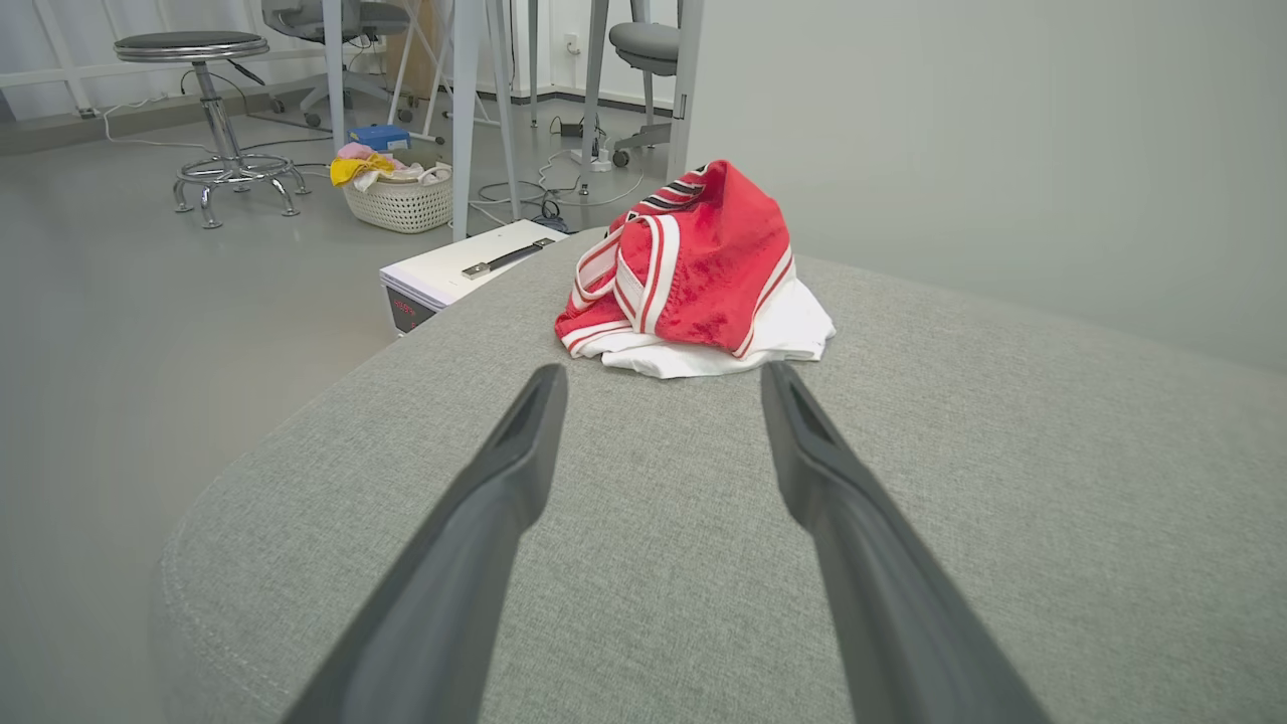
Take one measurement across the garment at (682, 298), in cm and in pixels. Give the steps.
Real size ≈ 15.9 cm
Edge pixels: (569, 351), (790, 248)
Apparent size = √((790 − 569)² + (351 − 248)²) = 244 px
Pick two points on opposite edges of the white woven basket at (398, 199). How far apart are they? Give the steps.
Real size ≈ 13.4 cm
Edge pixels: (397, 181), (400, 232)
Apparent size = √((400 − 397)² + (232 − 181)²) = 51 px
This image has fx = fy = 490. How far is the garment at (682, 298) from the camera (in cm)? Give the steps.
Distance from the camera = focal length × real size ÷ apparent size = 490 × 15.9 ÷ 244 = 31.9 cm
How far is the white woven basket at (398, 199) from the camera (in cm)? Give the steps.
Distance from the camera = focal length × real size ÷ apparent size = 490 × 13.4 ÷ 51 = 128.7 cm
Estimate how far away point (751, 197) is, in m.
0.31
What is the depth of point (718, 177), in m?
0.33
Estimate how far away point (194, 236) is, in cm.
131.4
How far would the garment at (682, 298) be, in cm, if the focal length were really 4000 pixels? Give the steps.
Distance from the camera = focal length × real size ÷ apparent size = 4000 × 15.9 ÷ 244 = 260.7 cm
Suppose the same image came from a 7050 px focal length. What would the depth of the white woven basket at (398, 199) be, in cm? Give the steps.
Distance from the camera = focal length × real size ÷ apparent size = 7050 × 13.4 ÷ 51 = 1852.4 cm
